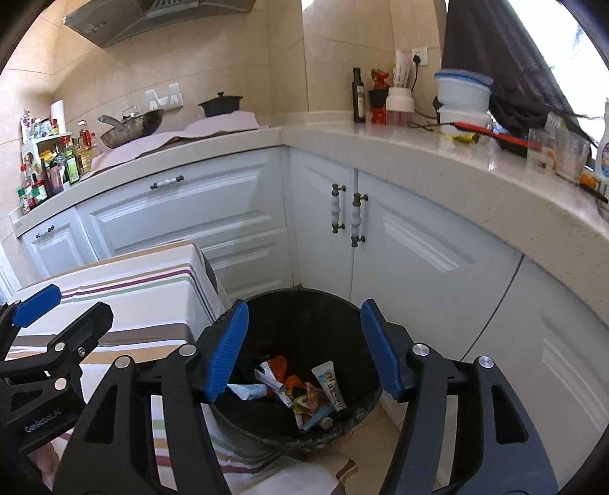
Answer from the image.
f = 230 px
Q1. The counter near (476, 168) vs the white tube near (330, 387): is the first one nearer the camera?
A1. yep

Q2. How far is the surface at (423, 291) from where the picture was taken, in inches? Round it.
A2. about 14 in

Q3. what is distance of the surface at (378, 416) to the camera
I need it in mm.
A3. about 610 mm

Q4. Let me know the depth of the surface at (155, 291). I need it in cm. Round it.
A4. about 32 cm

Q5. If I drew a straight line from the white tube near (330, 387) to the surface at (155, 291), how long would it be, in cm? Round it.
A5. about 34 cm

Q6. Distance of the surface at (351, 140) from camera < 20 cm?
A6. nope

